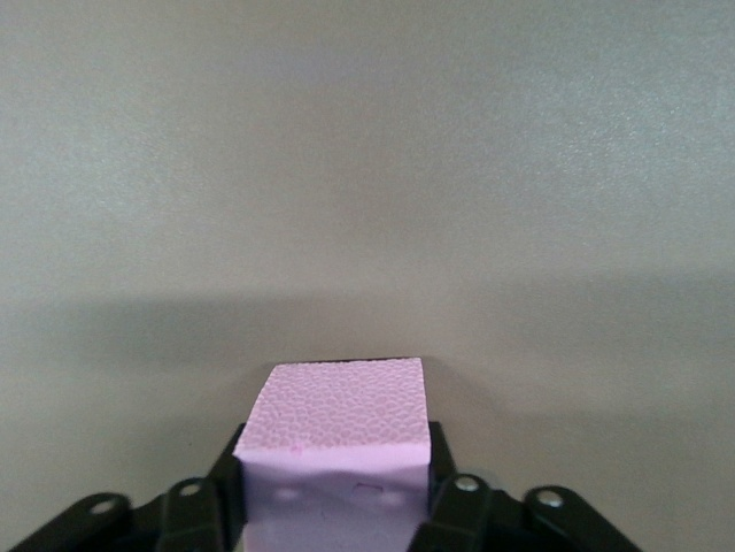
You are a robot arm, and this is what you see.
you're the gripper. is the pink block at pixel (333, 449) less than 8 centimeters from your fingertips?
yes
